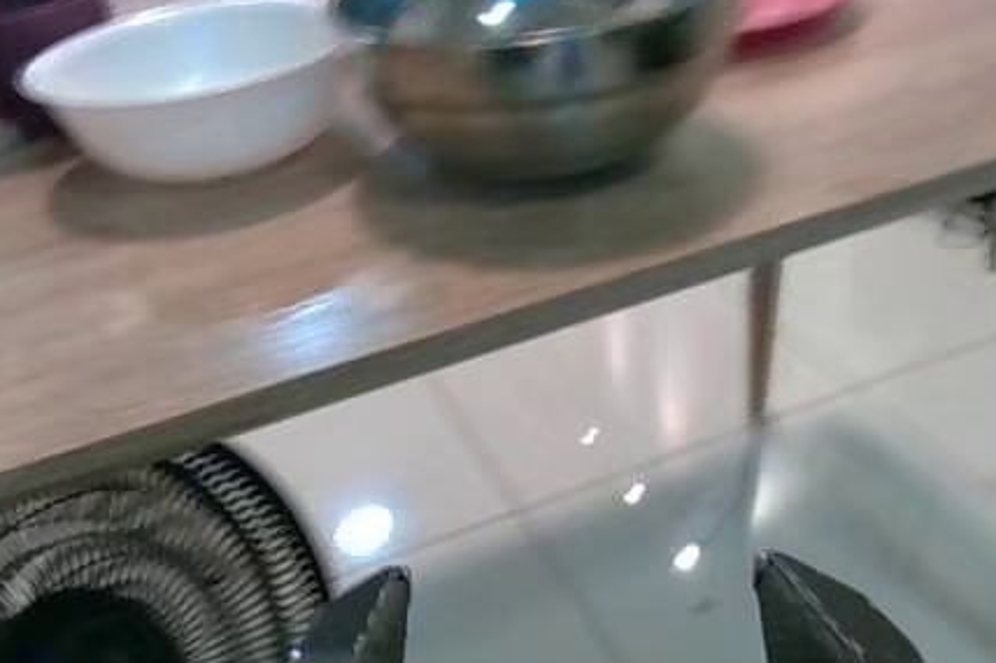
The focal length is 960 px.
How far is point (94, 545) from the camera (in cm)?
51.5
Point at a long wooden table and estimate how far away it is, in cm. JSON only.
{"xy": [108, 308], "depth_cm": 35.4}
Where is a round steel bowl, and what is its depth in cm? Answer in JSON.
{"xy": [543, 40], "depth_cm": 33.8}
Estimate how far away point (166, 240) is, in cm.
39.1
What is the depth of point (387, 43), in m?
0.36
